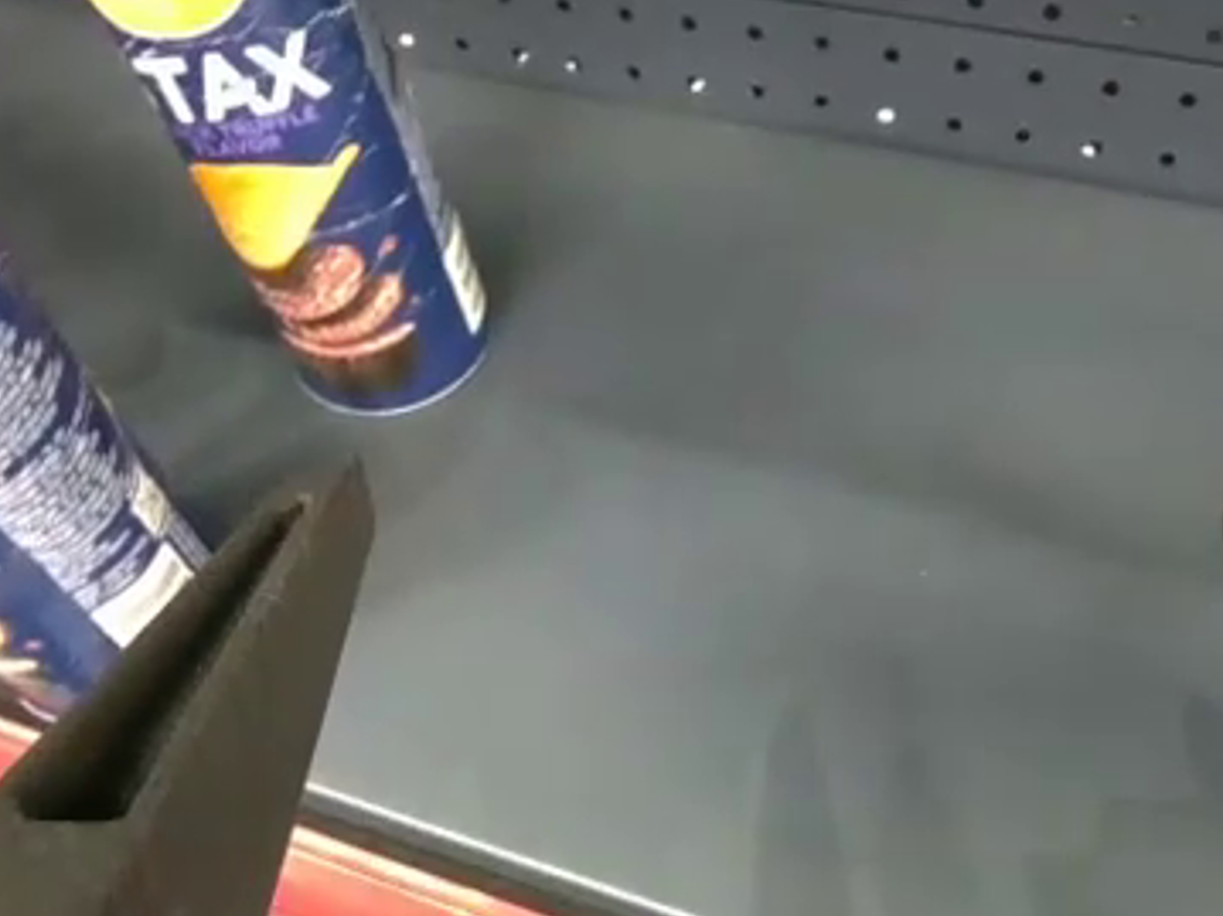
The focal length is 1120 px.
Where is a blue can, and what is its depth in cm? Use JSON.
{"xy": [253, 90], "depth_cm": 24.9}
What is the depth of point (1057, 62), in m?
0.37
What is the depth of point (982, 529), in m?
0.31
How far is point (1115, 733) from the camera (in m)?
0.28
